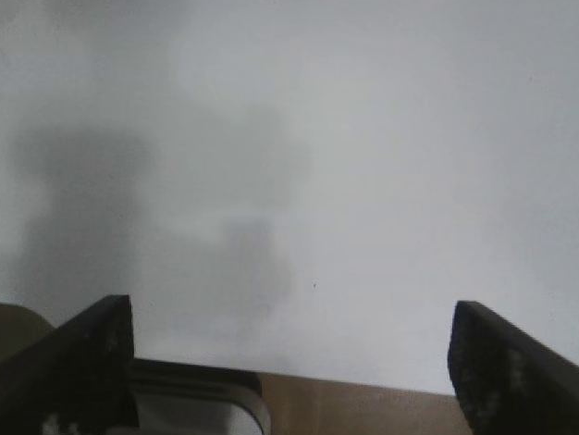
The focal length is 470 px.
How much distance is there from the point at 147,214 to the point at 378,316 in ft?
0.649

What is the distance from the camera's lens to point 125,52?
466mm

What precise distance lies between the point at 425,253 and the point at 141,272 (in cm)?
21.8

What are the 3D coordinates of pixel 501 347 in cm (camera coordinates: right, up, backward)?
(4.2, -2.6, -9.6)

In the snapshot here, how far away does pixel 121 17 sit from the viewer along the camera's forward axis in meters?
0.470

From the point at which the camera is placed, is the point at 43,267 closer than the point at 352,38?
Yes

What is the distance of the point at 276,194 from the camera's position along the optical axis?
394mm

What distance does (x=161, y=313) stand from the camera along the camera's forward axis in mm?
343

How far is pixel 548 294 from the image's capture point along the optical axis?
350mm

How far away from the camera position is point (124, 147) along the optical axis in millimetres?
416

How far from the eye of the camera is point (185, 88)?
17.69 inches

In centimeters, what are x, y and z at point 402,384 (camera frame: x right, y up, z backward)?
(7.5, -11.1, -31.8)

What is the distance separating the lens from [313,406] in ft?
1.042

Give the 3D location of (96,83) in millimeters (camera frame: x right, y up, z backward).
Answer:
(-181, 126, -449)

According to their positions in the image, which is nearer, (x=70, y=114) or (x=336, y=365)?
(x=336, y=365)

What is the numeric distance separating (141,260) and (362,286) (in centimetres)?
16.8

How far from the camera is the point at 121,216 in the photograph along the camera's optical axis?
1.257ft

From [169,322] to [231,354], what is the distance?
51mm

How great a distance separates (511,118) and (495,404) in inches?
15.56

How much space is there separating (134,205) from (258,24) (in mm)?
236
